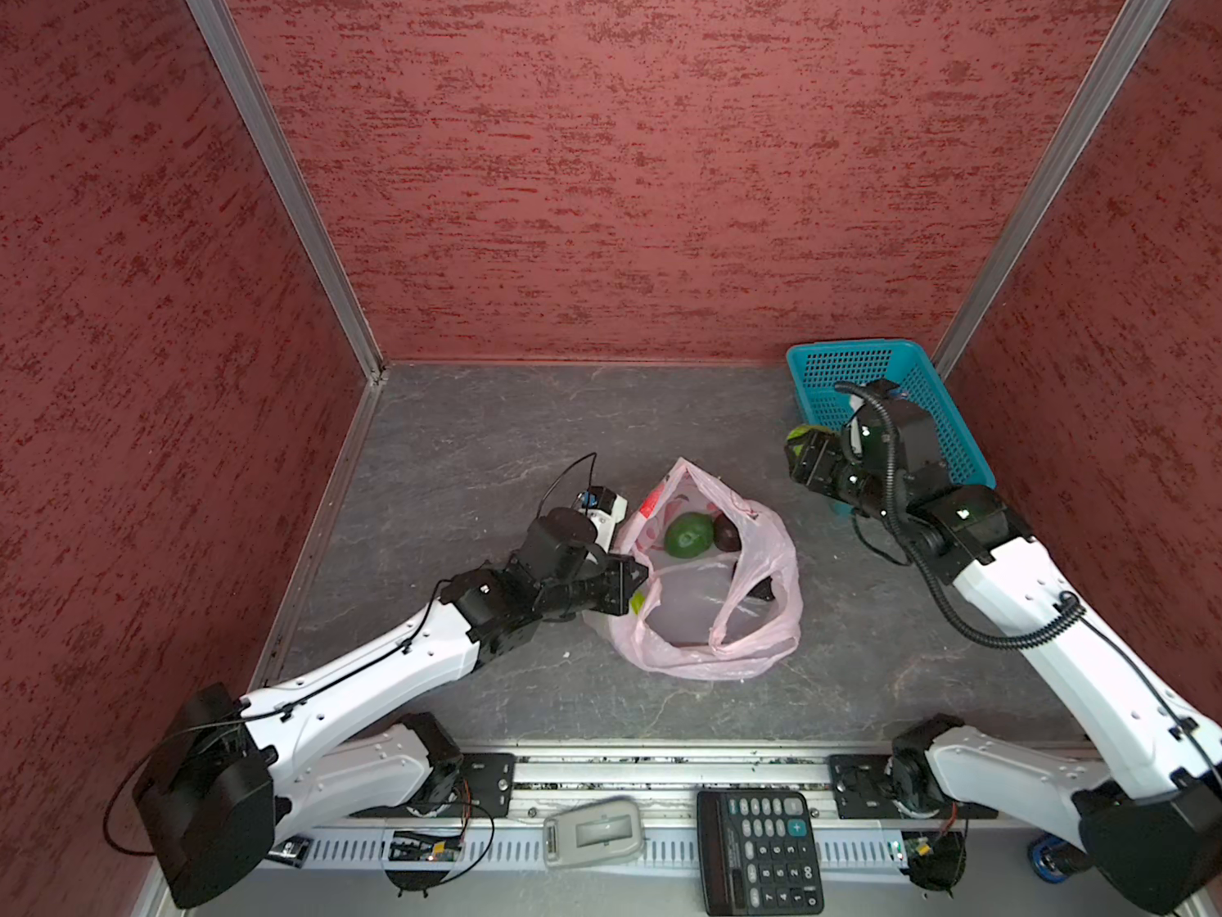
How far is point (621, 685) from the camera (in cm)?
83.6
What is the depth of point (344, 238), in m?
1.045
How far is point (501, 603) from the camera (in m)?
0.576
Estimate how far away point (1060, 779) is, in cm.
50.2
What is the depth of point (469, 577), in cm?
59.1
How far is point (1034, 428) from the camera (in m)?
1.000
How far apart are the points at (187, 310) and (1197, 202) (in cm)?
125.1
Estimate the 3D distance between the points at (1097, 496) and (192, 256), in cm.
127.4
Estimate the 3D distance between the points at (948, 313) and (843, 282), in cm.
24.6
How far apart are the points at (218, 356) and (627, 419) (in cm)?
65.8
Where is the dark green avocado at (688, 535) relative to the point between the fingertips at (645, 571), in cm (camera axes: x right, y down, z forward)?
7.1, -2.0, 14.3
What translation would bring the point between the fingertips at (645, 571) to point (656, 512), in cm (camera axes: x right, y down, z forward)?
1.4, -8.1, -1.9
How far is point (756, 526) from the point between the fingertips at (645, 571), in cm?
16.0
